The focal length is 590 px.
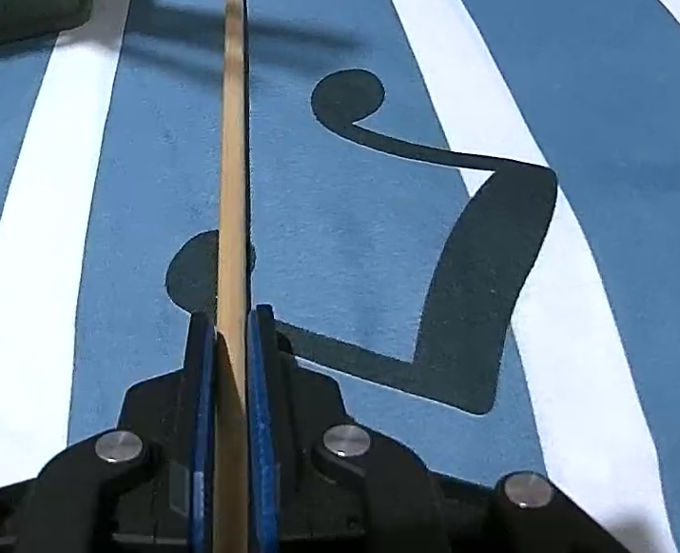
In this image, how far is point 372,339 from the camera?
0.138m

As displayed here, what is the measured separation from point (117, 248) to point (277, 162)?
5.2 cm

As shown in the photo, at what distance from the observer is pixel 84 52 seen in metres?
0.191

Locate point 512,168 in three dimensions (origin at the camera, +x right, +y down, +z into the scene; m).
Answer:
(0.051, -0.030, 0.166)

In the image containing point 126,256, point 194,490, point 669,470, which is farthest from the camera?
point 126,256

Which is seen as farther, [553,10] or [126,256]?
[553,10]

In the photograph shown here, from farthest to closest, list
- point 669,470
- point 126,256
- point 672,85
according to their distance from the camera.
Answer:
1. point 672,85
2. point 126,256
3. point 669,470

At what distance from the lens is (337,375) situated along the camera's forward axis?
5.23 inches

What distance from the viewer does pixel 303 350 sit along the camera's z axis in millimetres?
136

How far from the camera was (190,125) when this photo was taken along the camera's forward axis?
17.3cm

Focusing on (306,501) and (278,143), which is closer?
(306,501)

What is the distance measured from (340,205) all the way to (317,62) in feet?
0.204

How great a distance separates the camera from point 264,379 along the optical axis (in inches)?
3.76

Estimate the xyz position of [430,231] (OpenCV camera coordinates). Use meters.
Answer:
(0.024, -0.011, 0.154)

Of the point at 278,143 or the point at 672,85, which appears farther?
the point at 672,85

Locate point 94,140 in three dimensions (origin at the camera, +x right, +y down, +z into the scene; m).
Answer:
(-0.076, -0.042, 0.168)

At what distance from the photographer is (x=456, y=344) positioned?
138 millimetres

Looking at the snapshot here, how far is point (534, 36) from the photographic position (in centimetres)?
20.1

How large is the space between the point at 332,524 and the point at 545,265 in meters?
0.104

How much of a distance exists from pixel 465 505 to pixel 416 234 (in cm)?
9.1

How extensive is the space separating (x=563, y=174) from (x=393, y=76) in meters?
0.065

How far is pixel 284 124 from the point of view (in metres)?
0.173

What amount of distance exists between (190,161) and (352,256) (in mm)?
57
